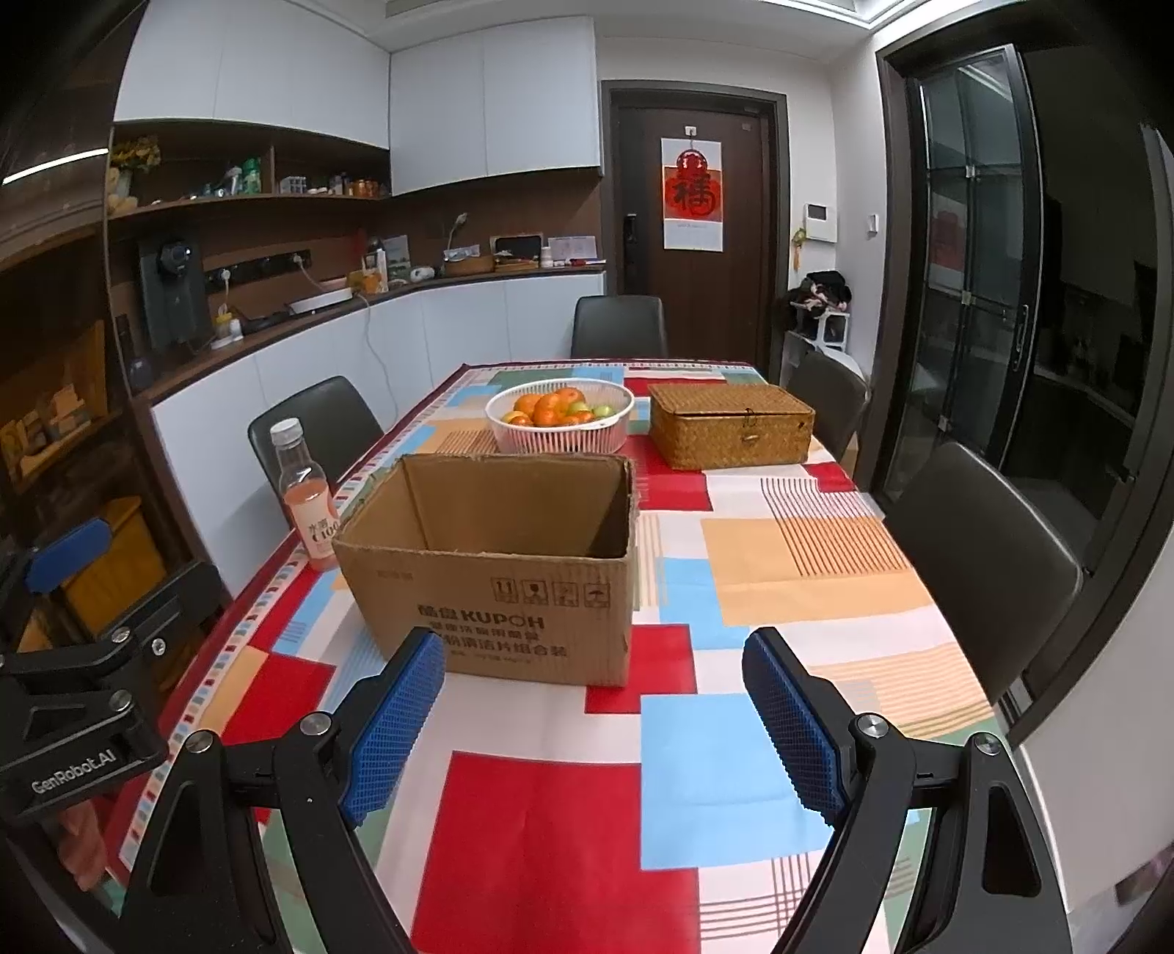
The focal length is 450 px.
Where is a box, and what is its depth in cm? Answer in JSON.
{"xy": [536, 581], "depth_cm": 30.2}
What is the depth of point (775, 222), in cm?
196.6
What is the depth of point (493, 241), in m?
2.038
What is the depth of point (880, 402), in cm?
175.7
